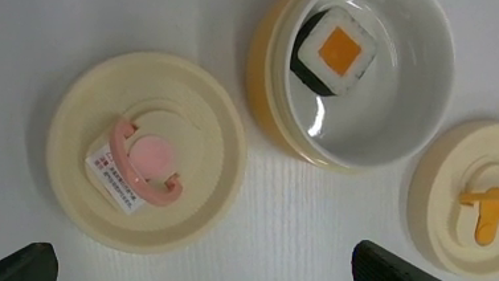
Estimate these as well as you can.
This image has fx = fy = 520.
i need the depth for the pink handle 28.0 cm
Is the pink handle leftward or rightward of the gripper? left
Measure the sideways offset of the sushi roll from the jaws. right 7.7 cm
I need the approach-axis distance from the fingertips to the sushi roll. 16.9 cm
